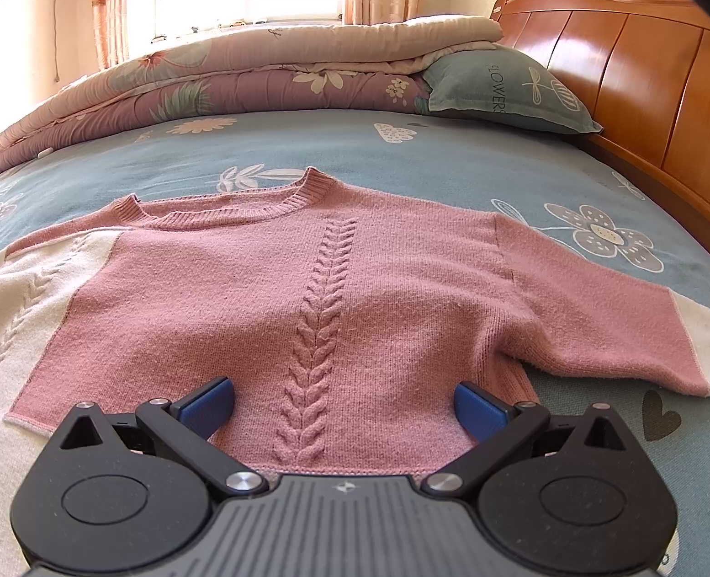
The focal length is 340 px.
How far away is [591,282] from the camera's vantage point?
21.5cm

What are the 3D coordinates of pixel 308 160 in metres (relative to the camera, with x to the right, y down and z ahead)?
(-0.056, -0.157, 0.395)

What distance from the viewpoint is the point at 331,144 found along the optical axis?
450 millimetres

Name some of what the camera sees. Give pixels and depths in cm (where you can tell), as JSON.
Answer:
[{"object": "blue bed sheet", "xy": [448, 155], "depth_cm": 45.0}, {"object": "wooden headboard", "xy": [632, 67]}, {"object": "blue pillow", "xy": [508, 90], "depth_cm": 60.1}, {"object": "folded floral quilt", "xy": [248, 82], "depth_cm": 68.7}]

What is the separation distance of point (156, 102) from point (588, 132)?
1082mm

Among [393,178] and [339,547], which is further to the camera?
[393,178]

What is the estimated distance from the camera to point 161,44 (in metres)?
1.70

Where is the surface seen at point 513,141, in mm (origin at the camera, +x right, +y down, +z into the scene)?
(320, -298, 587)

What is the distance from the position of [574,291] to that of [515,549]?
214 millimetres

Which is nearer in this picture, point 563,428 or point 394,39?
point 563,428

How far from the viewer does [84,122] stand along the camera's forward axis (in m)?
0.65

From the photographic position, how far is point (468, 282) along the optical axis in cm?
19.4

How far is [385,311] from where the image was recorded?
177 millimetres

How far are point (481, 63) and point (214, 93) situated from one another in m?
0.63

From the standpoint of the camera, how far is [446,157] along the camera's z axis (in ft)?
1.46

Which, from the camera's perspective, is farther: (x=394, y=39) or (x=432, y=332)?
(x=394, y=39)

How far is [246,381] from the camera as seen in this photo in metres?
0.15

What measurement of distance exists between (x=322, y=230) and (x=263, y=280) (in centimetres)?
7.3
